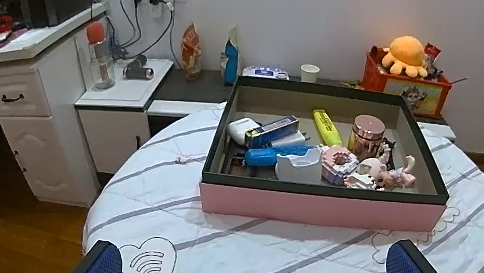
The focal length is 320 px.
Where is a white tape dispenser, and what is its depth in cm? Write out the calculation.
Location: (299, 167)
Endpoints: (276, 165), (321, 165)
Apparent size = 321 - 276 = 45 px
Physical size: about 5.3 cm
Depth = focal length * physical size / apparent size = 320 * 5.3 / 45 = 37.7 cm
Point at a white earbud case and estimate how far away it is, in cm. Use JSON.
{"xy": [242, 130], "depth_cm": 42.5}
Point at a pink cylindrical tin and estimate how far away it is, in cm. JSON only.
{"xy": [367, 133], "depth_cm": 40.7}
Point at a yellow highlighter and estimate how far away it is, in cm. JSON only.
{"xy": [327, 126], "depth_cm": 47.3}
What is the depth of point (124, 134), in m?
1.151
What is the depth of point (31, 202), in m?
1.235
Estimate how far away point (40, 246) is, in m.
1.064
